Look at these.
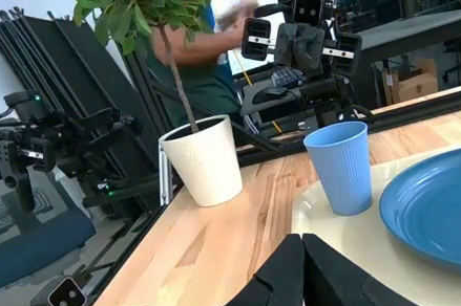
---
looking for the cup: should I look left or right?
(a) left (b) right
b
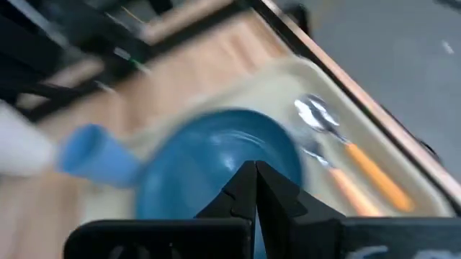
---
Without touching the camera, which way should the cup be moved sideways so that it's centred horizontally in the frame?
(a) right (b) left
a
